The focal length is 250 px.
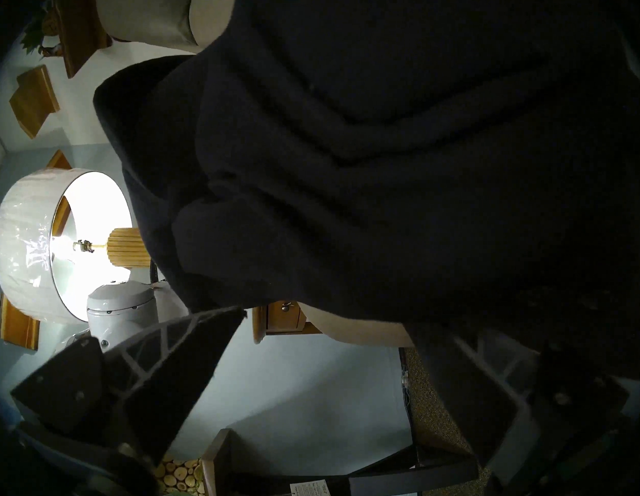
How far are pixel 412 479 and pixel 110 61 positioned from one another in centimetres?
195.0

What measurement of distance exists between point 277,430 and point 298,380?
201mm

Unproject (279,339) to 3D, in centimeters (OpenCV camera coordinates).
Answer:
(-16.6, 37.8, 101.6)

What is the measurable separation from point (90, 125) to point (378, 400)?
200.5 centimetres

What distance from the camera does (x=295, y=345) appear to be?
1.019 m

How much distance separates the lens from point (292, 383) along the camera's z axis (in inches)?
37.56

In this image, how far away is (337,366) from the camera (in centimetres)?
101.9

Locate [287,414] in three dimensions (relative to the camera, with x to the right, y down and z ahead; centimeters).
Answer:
(-12.4, 63.4, 89.9)

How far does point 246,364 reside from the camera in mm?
947

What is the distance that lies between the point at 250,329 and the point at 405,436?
0.792 m

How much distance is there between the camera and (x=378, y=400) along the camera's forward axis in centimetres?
99.1

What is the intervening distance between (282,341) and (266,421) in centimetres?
30.5

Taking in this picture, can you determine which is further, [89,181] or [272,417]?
[272,417]

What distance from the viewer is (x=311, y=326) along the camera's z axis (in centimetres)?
70.7

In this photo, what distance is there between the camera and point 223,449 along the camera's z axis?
62.9 centimetres

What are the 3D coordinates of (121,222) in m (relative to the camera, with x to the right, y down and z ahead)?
(-0.716, -0.092, 0.818)

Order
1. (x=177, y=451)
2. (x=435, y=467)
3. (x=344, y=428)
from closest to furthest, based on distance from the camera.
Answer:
(x=435, y=467), (x=177, y=451), (x=344, y=428)

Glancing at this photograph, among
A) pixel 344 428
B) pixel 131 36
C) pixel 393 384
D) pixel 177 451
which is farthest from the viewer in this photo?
pixel 393 384

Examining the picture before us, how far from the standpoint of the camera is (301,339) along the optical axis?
1.036 metres

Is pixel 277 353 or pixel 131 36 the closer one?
pixel 131 36

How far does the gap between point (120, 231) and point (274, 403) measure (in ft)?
2.620

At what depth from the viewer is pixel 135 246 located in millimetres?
650

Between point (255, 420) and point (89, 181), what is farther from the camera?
point (255, 420)
